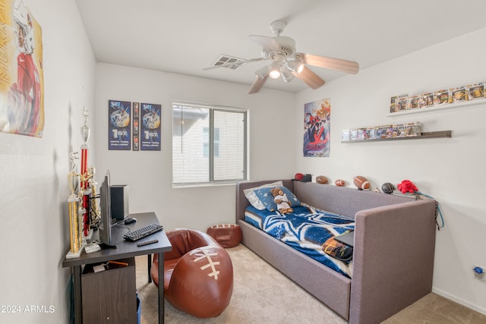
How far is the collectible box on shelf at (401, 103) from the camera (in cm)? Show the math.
Opposite edges: (402, 94), (402, 110)
True size ≈ 18.0 cm
Size in pixels = 110 - 94 = 16 px
Focal length ≈ 230 px
Distance = focal length · true size / size in pixels = 230 · 18.0 / 16 = 258.8 cm
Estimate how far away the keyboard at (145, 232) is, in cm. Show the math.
Opposite edges: (124, 239), (162, 226)
True size ≈ 32.5 cm
Size in pixels = √((162 - 124)² + (239 - 226)²) = 40 px
Distance = focal length · true size / size in pixels = 230 · 32.5 / 40 = 186.9 cm
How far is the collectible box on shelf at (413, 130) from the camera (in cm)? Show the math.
Opposite edges: (404, 129), (421, 129)
True size ≈ 18.4 cm
Size in pixels = 421 - 404 = 17 px
Distance = focal length · true size / size in pixels = 230 · 18.4 / 17 = 248.9 cm
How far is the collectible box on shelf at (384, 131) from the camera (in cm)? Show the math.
Opposite edges: (374, 131), (392, 131)
True size ≈ 21.3 cm
Size in pixels = 392 - 374 = 18 px
Distance = focal length · true size / size in pixels = 230 · 21.3 / 18 = 272.2 cm
